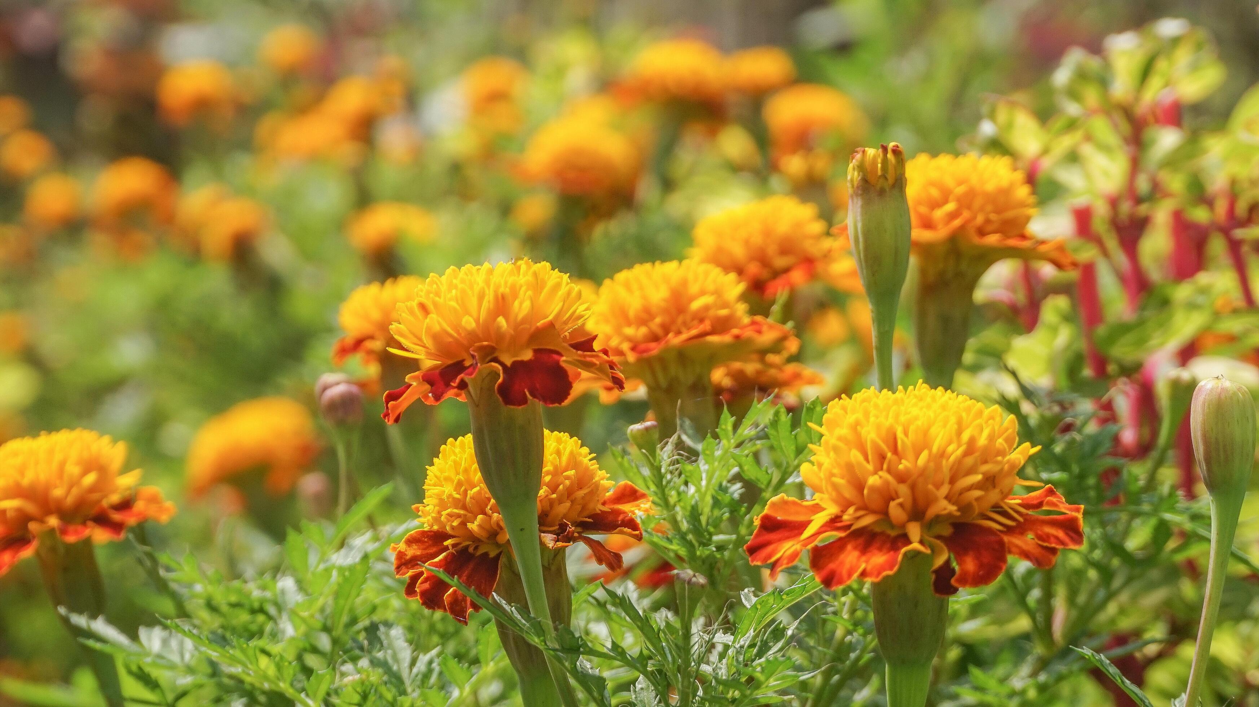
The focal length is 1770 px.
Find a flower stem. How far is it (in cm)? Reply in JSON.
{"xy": [1213, 590], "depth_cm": 27.5}
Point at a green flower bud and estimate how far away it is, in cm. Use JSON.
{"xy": [1224, 437], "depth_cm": 27.5}
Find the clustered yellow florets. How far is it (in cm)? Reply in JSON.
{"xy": [914, 458], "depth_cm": 26.5}
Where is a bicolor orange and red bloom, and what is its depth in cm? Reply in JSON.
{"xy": [914, 493], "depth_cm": 26.5}
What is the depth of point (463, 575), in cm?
28.8
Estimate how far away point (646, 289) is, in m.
0.33
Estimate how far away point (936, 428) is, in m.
0.27
